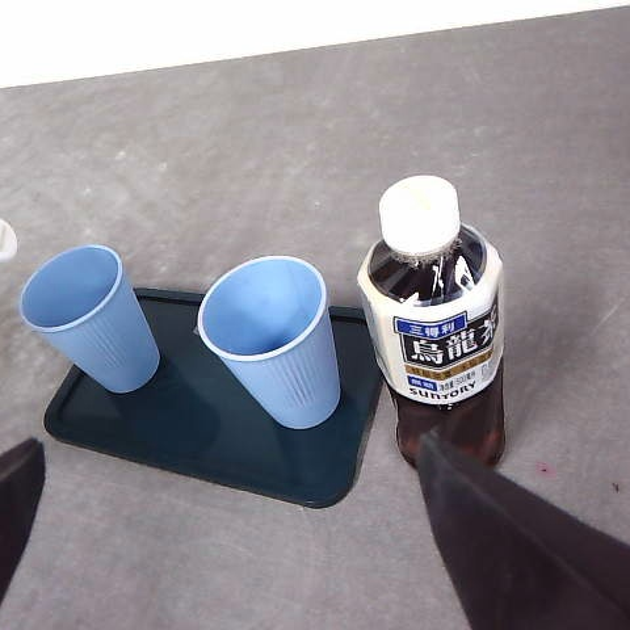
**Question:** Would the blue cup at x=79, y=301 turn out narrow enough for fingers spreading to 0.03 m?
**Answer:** no

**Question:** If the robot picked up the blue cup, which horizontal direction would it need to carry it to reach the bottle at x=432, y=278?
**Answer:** right

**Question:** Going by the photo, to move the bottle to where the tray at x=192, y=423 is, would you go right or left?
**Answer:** left

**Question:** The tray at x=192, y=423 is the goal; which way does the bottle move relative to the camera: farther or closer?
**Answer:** farther

